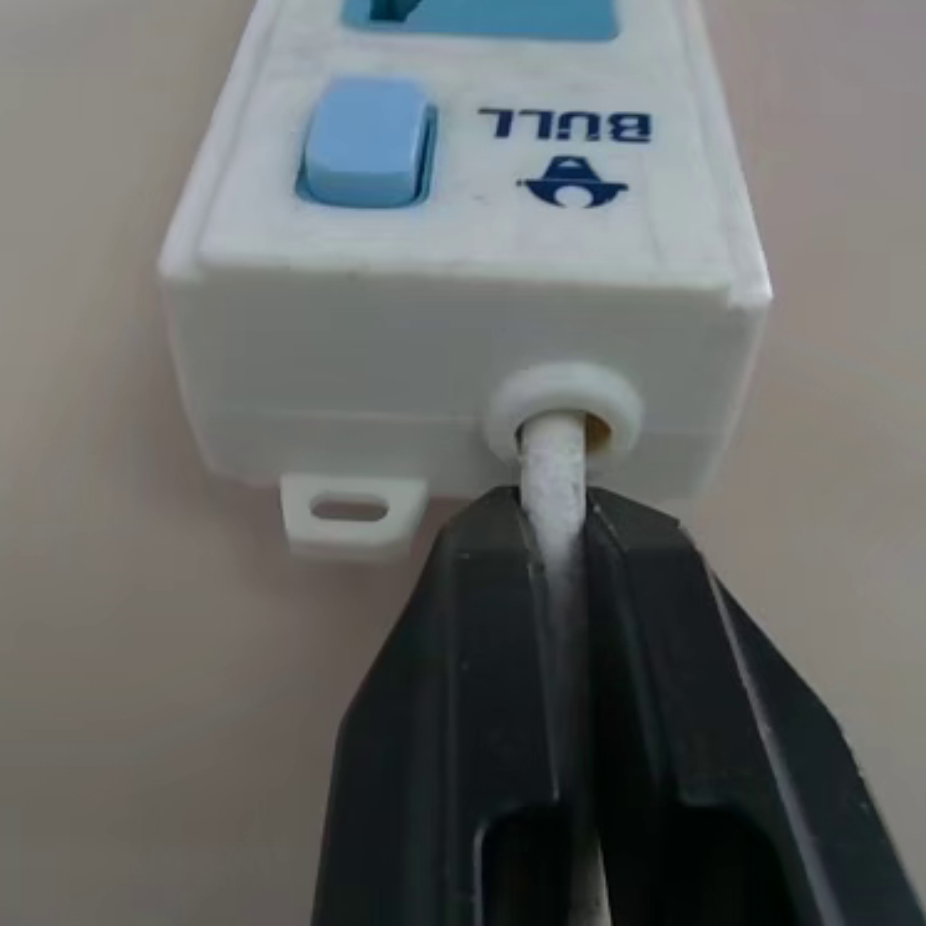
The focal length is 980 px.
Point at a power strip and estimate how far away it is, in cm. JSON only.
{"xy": [463, 219], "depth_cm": 9.7}
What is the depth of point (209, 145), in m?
0.108
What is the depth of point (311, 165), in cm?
9.8
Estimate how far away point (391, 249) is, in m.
0.094
